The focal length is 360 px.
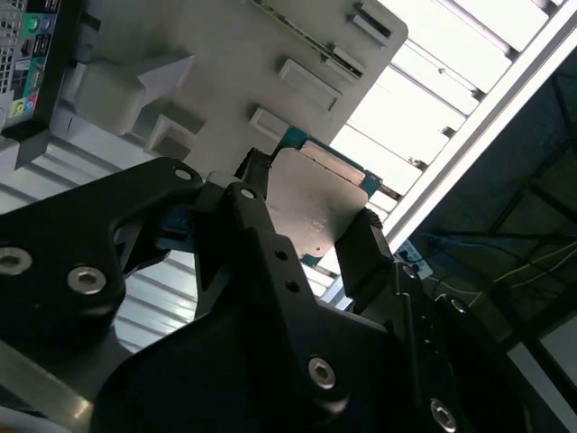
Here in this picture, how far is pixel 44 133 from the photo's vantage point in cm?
32.0

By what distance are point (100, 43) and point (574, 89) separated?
1333mm

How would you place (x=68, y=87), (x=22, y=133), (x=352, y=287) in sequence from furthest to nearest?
(x=68, y=87), (x=22, y=133), (x=352, y=287)

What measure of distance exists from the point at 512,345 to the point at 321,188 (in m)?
1.829

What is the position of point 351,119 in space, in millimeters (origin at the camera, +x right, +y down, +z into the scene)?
(59, -88, 332)

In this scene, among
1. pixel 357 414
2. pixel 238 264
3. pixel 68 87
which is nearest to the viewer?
pixel 357 414

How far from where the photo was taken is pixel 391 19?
0.898 ft

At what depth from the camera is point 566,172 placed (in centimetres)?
119.9

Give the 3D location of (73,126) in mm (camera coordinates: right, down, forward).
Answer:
(-204, -83, 337)

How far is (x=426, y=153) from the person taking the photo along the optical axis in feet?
1.144

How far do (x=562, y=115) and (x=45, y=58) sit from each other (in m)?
1.367

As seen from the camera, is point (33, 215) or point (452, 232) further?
point (452, 232)

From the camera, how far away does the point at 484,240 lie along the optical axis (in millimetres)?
1289

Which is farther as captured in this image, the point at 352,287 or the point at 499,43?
the point at 499,43

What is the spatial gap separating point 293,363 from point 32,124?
1.151ft

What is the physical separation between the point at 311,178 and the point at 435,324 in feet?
0.235

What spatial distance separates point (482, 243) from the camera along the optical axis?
4.211ft

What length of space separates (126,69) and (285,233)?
5.14 inches

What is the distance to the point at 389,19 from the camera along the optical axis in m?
0.271

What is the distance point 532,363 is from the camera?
58.13 inches

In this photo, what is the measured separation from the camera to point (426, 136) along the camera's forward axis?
0.341 metres

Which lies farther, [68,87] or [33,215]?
[68,87]

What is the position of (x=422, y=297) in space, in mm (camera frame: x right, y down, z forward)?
(41, 25, 109)
